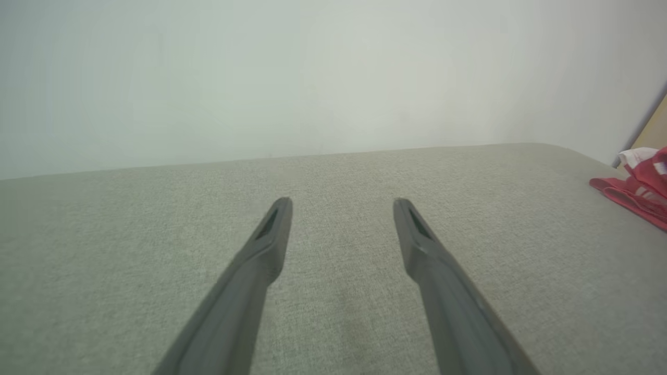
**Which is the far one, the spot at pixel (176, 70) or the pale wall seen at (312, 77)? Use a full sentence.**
In this photo, of the spot at pixel (176, 70) and the pale wall seen at (312, 77), the more distant one is the pale wall seen at (312, 77).

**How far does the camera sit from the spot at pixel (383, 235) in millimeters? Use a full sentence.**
The camera sees the spot at pixel (383, 235) at a depth of 213 mm.

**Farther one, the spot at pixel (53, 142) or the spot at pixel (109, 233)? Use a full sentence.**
Out of the spot at pixel (53, 142) and the spot at pixel (109, 233), the one further from the camera is the spot at pixel (53, 142).

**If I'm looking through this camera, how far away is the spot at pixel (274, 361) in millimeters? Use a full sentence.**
In camera coordinates, the spot at pixel (274, 361) has a depth of 127 mm.

